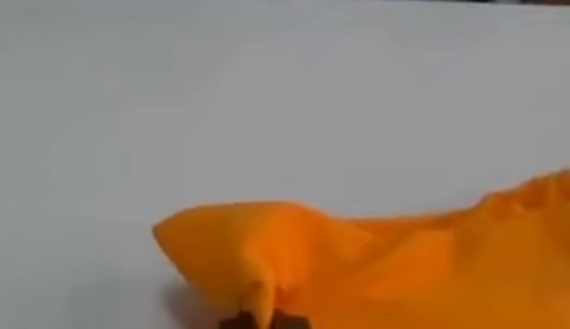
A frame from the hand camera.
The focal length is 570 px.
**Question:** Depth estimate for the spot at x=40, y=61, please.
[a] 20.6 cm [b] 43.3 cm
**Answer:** [b] 43.3 cm

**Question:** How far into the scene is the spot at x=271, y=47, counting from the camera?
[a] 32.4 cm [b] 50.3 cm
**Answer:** [b] 50.3 cm

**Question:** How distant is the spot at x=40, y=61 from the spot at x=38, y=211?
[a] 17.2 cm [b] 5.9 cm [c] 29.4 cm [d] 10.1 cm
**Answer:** [a] 17.2 cm

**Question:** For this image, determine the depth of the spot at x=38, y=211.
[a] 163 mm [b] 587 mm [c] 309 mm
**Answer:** [c] 309 mm

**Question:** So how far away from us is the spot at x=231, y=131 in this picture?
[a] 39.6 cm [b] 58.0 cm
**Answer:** [a] 39.6 cm

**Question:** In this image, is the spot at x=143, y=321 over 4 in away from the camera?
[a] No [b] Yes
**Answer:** [b] Yes

